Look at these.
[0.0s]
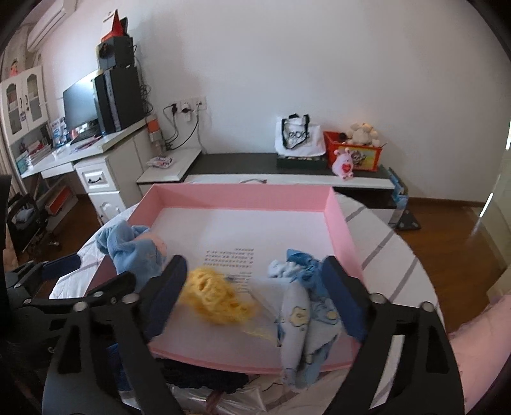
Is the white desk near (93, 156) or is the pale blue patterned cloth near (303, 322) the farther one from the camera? white desk
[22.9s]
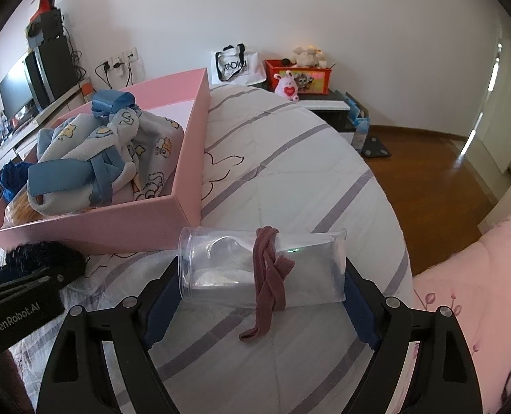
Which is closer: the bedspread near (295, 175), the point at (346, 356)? point at (346, 356)
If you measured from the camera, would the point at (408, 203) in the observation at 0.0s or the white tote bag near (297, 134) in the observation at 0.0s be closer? white tote bag near (297, 134) in the observation at 0.0s
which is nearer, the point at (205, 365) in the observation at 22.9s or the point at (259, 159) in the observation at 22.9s point at (205, 365) in the observation at 22.9s
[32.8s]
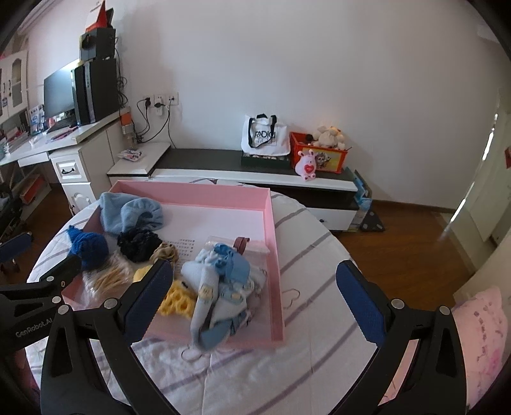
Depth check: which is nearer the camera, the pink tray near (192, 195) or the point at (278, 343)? point at (278, 343)
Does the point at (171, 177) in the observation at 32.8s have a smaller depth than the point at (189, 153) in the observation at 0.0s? yep
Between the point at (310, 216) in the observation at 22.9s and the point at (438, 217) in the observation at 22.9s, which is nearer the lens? point at (310, 216) in the observation at 22.9s
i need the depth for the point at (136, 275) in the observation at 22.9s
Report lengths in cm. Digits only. 11.2
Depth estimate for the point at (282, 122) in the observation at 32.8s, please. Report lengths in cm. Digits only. 120.1
